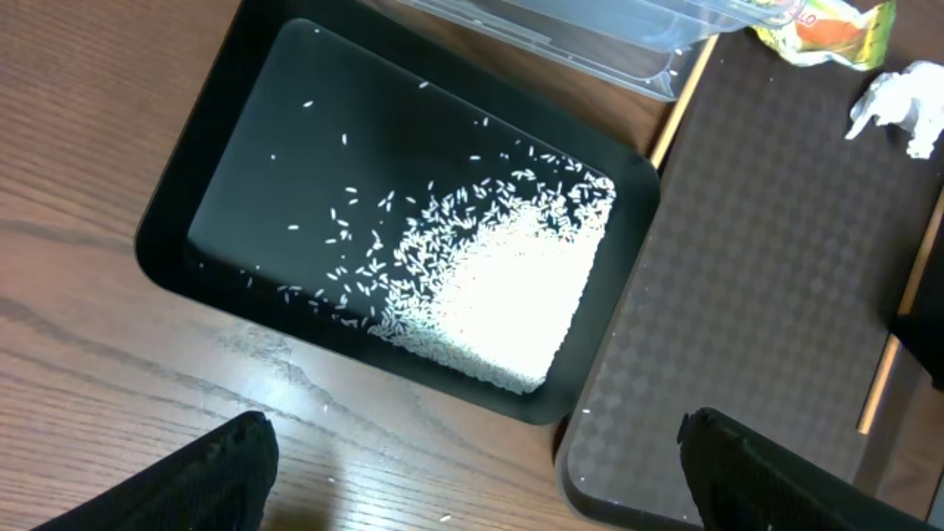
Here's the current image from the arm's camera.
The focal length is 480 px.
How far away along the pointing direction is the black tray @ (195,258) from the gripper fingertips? About 193 millimetres.
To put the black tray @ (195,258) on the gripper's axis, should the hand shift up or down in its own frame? Down.
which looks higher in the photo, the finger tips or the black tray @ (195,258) The black tray @ (195,258).
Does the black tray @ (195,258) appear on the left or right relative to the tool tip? Left.
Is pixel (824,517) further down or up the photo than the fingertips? Down.
